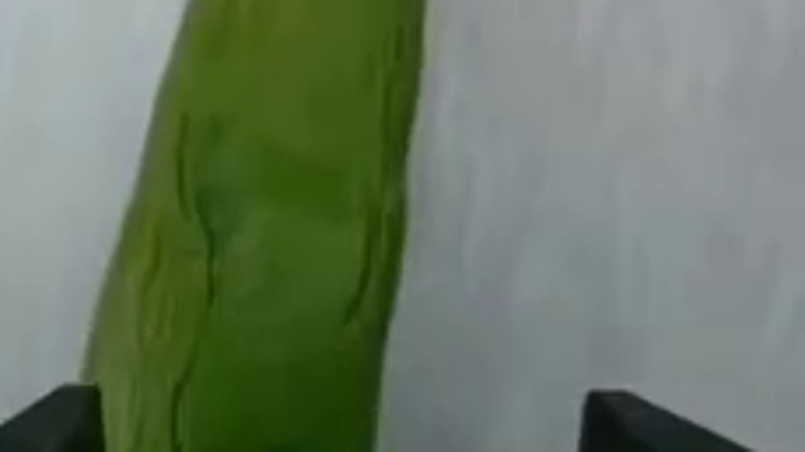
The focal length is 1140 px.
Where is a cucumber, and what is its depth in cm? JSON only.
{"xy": [260, 240], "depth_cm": 12.3}
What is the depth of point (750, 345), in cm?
16.1
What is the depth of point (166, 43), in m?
0.162
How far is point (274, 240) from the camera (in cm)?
12.3
